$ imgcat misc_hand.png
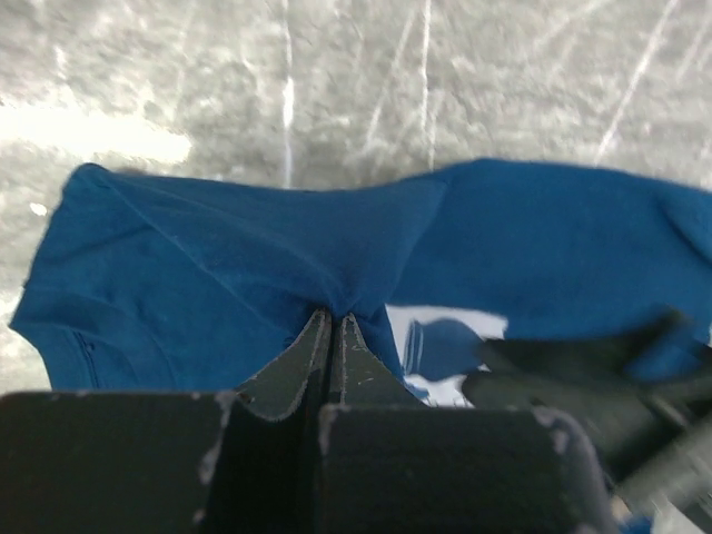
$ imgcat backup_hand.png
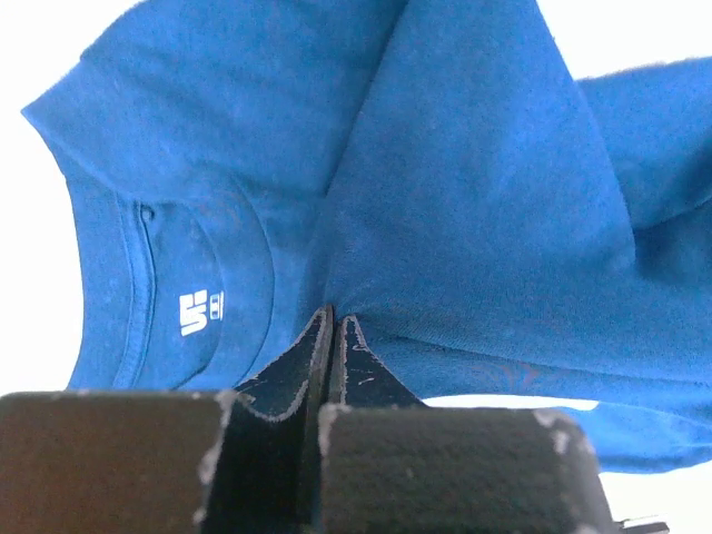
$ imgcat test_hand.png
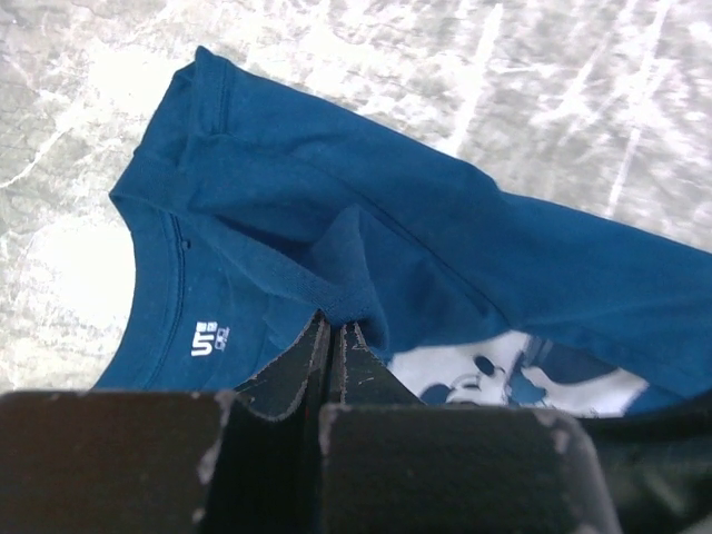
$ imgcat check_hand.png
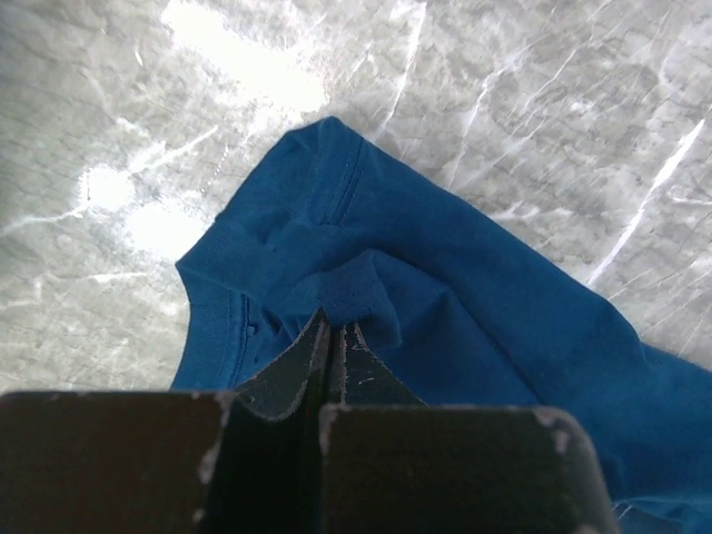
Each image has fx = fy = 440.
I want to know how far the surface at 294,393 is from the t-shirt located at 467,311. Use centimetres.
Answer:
The distance separating the surface at 294,393 and the t-shirt located at 467,311 is roughly 11.5 centimeters.
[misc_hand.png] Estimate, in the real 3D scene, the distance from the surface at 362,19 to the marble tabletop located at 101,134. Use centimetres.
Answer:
Going straight from the surface at 362,19 to the marble tabletop located at 101,134 covers 18.1 centimeters.
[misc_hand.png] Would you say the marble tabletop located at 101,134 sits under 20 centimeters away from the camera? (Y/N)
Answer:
N
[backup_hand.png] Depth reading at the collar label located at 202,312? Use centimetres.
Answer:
The depth of the collar label located at 202,312 is 19.2 centimeters.
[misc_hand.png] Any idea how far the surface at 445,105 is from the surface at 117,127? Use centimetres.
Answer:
The distance from the surface at 445,105 to the surface at 117,127 is 22.1 centimeters.
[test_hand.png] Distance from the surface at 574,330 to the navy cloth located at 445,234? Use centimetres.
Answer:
The distance from the navy cloth located at 445,234 to the surface at 574,330 is 10.7 centimeters.
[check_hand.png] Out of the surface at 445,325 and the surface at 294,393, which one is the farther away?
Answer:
For the surface at 445,325 versus the surface at 294,393, the deeper object is the surface at 445,325.
